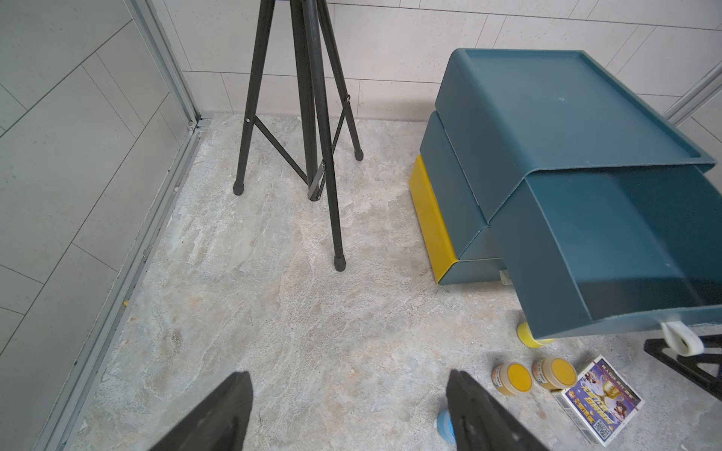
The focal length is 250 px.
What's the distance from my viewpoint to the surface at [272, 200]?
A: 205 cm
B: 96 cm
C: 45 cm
C
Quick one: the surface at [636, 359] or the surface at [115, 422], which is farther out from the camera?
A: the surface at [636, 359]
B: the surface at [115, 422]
A
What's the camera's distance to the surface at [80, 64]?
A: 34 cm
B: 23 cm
A
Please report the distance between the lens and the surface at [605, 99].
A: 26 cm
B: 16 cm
A
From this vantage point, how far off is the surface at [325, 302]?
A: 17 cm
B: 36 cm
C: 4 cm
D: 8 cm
B
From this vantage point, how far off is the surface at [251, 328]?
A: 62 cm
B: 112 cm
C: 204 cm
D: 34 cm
D
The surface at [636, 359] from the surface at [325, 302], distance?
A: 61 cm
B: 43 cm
B
